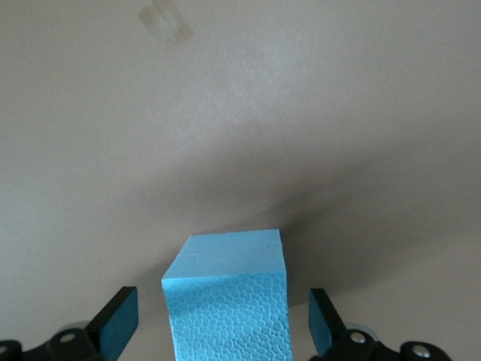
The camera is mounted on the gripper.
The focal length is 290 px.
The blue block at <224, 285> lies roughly 3.5 cm from the fingertips.
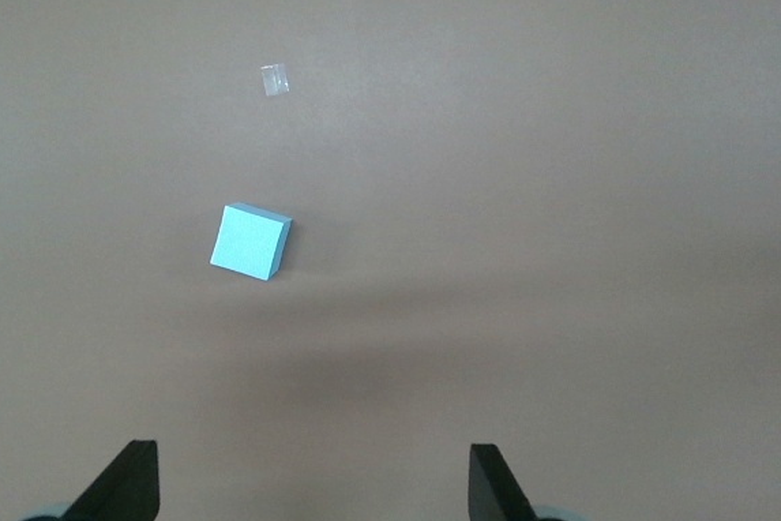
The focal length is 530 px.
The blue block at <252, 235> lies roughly 36.9 cm from the fingertips.
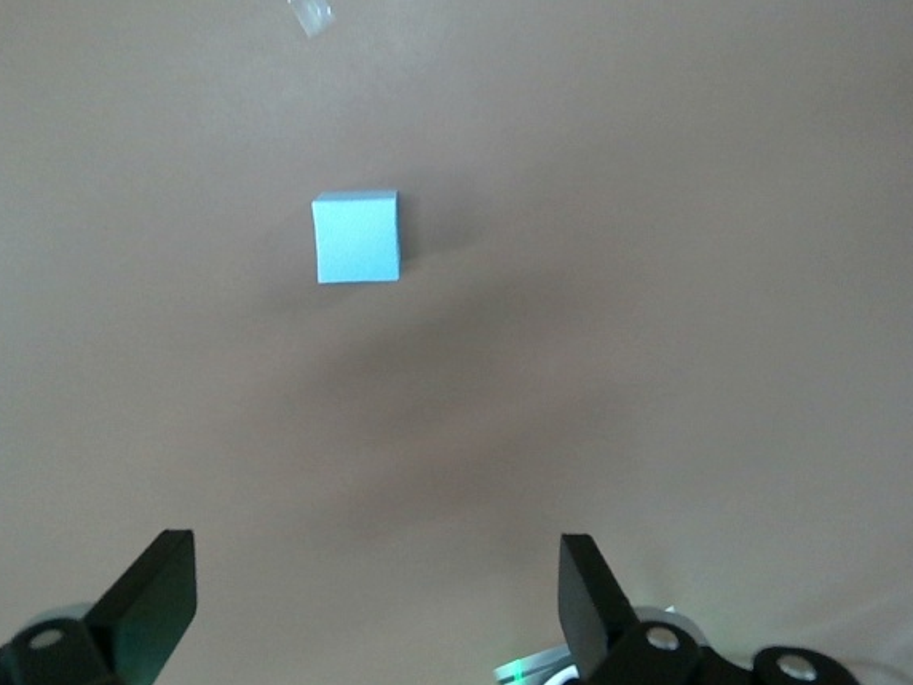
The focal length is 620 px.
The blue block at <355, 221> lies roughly 30.6 cm from the fingertips.
